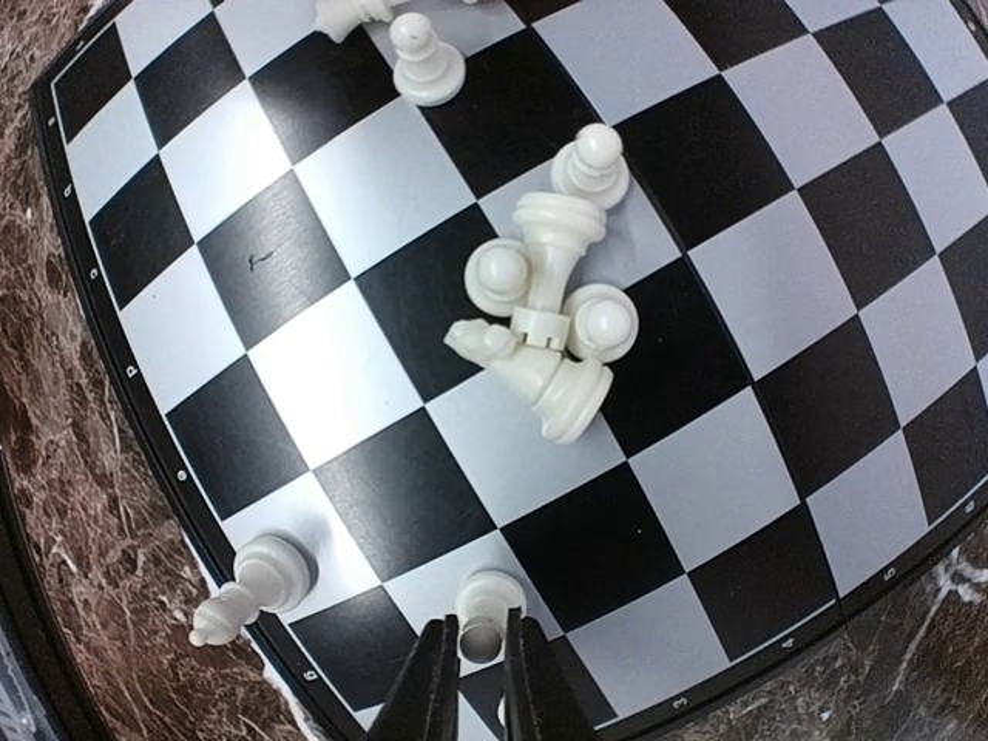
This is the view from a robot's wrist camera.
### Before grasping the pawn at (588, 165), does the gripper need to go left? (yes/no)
no

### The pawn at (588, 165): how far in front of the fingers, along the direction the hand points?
Approx. 31 mm.

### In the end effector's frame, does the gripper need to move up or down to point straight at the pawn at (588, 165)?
Up.

